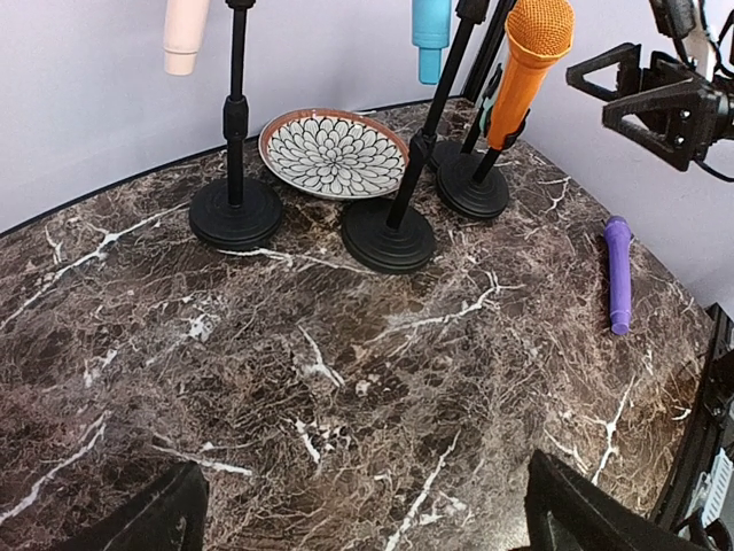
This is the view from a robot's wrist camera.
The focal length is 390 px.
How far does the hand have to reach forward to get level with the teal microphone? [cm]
about 26.1 cm
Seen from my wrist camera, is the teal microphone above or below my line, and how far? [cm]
up: 17.0 cm
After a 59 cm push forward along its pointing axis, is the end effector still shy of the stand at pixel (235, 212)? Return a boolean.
false
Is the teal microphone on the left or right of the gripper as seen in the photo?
right
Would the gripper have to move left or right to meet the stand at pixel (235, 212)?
left
